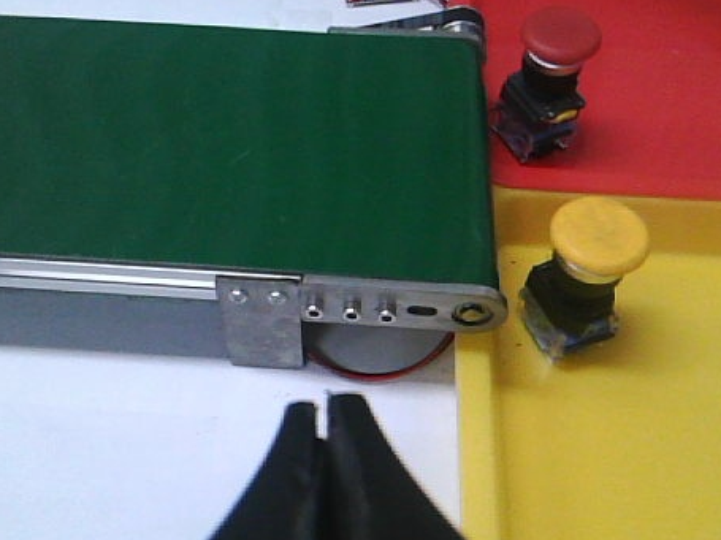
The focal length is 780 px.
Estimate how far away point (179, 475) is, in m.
0.33
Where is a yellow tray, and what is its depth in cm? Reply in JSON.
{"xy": [648, 471], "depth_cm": 32.7}
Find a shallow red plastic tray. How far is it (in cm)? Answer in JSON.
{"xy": [705, 86], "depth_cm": 46.4}
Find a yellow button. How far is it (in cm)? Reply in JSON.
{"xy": [596, 231], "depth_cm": 30.7}
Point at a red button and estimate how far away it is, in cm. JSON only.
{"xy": [561, 35], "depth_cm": 37.6}
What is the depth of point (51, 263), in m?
0.31
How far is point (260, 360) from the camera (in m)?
0.35
